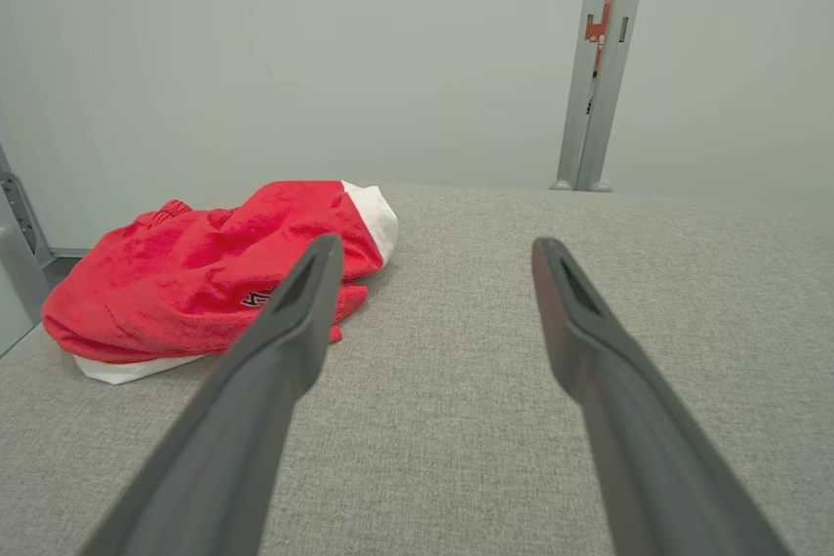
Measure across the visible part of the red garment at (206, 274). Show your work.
Physical span ~ 19.7 cm
Endpoints: (45, 303), (376, 244)
Span in the image = sqrt((376 - 45)**2 + (303 - 244)**2) = 336 px
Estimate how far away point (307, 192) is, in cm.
36.6
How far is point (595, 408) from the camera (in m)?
0.075
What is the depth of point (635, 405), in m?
0.068
